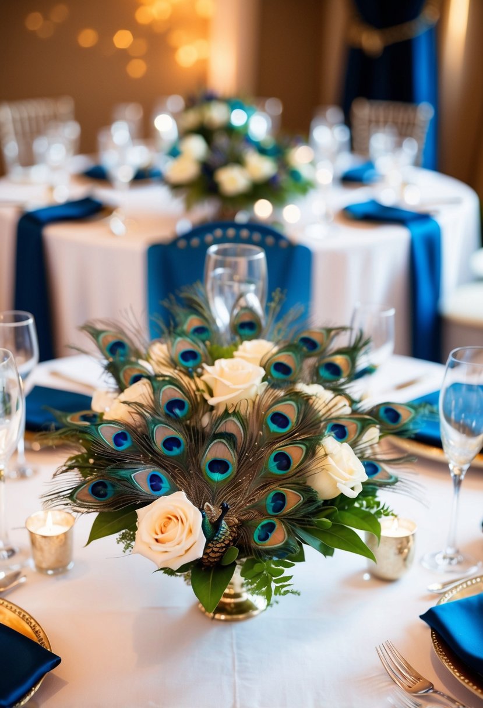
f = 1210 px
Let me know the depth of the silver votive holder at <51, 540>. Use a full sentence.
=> From the lens, the silver votive holder at <51, 540> is about 4.7 ft away.
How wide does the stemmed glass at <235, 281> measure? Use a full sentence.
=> Width-wise, the stemmed glass at <235, 281> comes in at 0.3 ft.
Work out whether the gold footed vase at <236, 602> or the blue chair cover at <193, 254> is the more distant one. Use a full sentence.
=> Between the gold footed vase at <236, 602> and the blue chair cover at <193, 254>, the more distant from the lens is the blue chair cover.
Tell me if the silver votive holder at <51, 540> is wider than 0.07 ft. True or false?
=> true
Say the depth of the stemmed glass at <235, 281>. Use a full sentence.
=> The distance from the camera to the stemmed glass at <235, 281> is 5.6 ft.
